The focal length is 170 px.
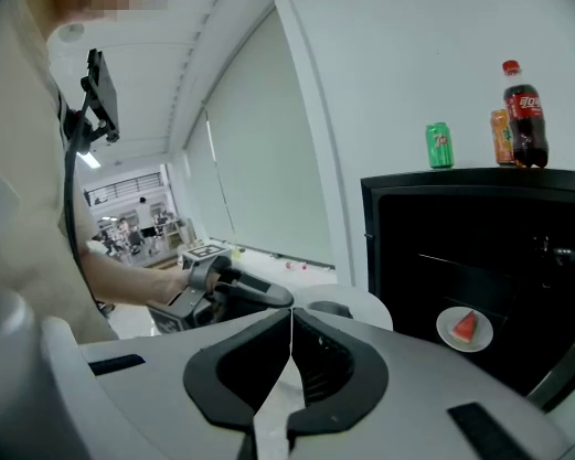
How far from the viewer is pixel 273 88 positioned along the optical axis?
101.3cm

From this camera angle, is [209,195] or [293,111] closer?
[293,111]

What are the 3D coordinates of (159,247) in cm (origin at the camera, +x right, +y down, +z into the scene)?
(-336.8, 47.4, 377.8)

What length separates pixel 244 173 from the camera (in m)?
1.616

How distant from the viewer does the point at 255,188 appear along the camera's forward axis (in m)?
1.552

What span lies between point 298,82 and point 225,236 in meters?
2.208

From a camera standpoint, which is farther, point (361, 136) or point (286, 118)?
point (286, 118)

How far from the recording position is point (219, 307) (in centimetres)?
21.0

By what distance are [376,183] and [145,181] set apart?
18.921 feet

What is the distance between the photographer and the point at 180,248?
3.286 meters

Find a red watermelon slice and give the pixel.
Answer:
(466, 327)

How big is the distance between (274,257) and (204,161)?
5.932 ft

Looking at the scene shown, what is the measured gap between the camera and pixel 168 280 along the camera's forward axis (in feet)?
0.702

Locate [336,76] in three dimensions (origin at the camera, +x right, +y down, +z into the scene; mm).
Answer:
(202, -643, 536)

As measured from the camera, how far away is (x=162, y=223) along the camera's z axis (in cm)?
377.5

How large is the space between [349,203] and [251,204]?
118.8 cm

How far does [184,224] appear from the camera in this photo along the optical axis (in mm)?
3893

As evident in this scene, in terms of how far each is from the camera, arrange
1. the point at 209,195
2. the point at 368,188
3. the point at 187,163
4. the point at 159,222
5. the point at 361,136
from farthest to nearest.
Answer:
the point at 159,222 > the point at 187,163 > the point at 209,195 > the point at 361,136 > the point at 368,188
